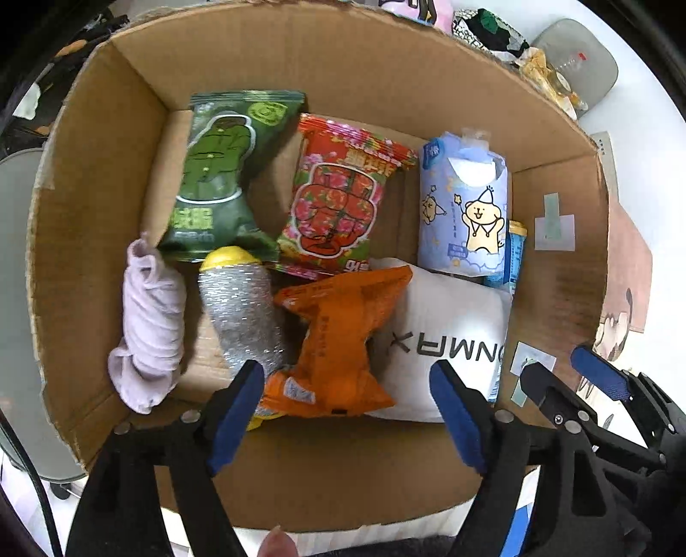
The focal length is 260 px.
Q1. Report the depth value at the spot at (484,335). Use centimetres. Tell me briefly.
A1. 15.5 cm.

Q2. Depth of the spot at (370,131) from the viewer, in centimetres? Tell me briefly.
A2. Looks like 15.9 cm.

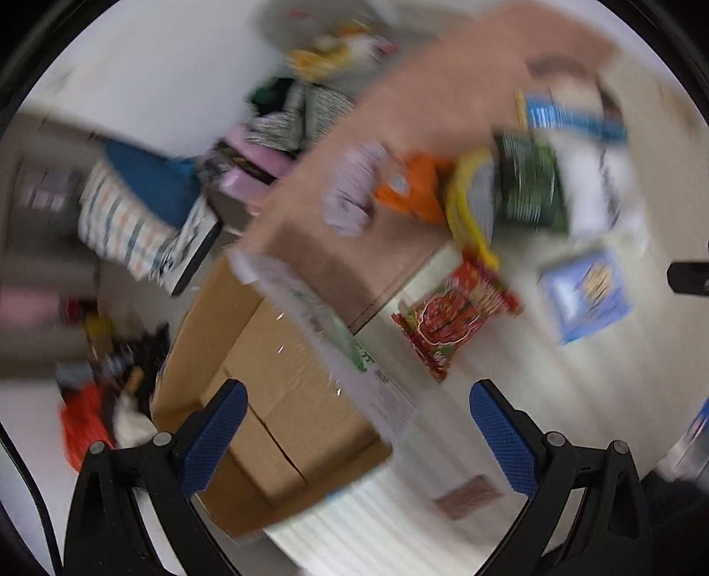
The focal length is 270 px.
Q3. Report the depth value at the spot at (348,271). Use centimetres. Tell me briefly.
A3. 31.7 cm.

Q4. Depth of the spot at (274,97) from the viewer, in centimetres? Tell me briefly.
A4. Looks like 77.2 cm.

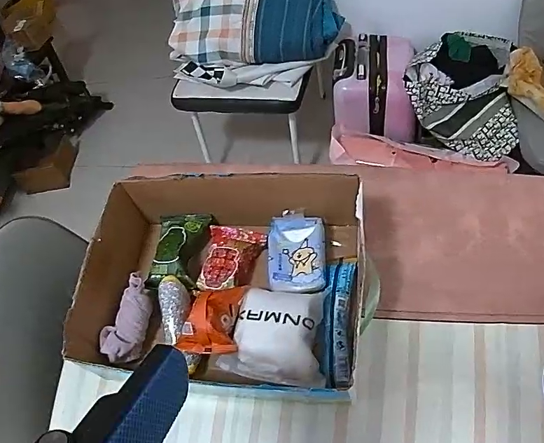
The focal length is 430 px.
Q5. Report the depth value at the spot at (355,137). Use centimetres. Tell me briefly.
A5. 118.4 cm.

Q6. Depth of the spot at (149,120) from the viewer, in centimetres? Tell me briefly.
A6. Looks like 198.8 cm.

